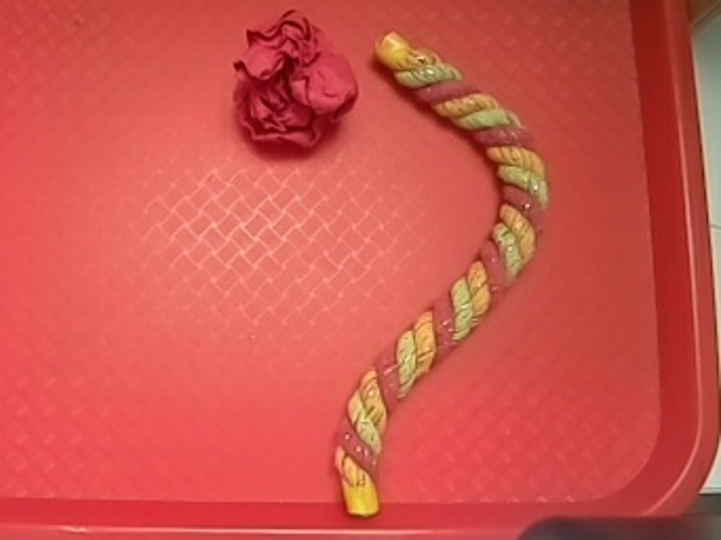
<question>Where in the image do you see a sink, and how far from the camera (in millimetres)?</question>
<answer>can't see any sink</answer>
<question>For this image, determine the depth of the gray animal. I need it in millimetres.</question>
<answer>no gray animal visible</answer>
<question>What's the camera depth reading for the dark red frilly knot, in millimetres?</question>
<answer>266</answer>
